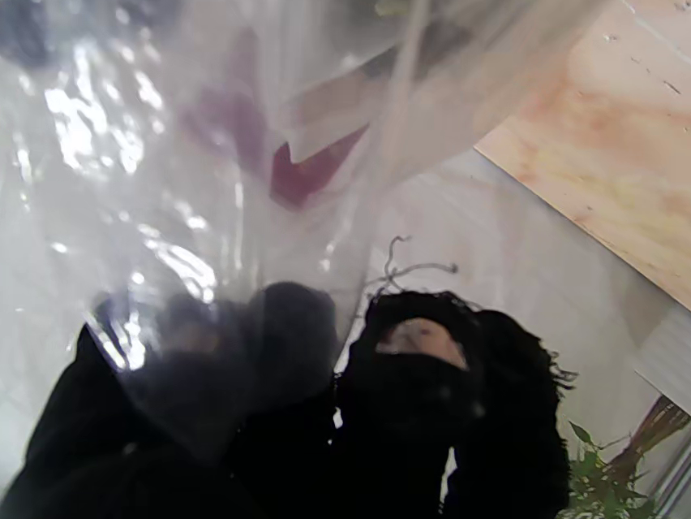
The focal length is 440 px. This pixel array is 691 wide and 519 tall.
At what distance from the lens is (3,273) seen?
0.437 meters

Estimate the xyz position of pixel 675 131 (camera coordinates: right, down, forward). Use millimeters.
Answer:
(194, -75, 299)

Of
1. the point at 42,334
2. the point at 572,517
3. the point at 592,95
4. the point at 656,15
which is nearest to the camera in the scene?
the point at 656,15

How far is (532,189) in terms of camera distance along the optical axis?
1.696 ft

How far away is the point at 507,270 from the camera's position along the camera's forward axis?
20.58 inches

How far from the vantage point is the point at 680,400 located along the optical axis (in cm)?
55.1

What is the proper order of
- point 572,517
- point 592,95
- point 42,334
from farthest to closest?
point 572,517, point 42,334, point 592,95

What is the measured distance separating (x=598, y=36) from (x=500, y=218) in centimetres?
27.1

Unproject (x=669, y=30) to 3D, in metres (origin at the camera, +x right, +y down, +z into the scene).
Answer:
(0.149, -0.107, 0.235)

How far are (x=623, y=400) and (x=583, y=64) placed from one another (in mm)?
406

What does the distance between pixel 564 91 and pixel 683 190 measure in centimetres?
11.2

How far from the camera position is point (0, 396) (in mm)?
433

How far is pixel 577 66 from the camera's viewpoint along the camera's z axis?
0.295 meters

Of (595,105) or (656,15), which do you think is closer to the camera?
(656,15)

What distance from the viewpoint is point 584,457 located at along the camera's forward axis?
529mm

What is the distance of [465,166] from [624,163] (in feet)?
0.565

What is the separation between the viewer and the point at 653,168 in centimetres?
34.9

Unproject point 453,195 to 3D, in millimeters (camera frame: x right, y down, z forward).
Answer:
(115, -69, 513)

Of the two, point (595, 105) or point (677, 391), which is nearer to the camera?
point (595, 105)

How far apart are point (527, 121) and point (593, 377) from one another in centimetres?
31.1

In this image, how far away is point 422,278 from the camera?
0.508 meters

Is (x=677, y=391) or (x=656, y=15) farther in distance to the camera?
(x=677, y=391)

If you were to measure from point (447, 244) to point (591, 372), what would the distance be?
218mm
